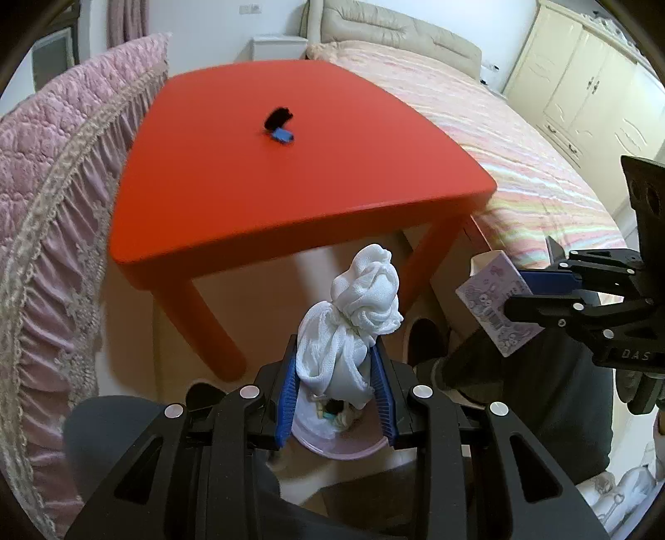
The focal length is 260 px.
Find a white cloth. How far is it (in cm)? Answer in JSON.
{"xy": [338, 330], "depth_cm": 10.3}
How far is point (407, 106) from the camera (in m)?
0.452
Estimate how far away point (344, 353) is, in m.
0.100
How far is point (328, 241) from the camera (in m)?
0.250
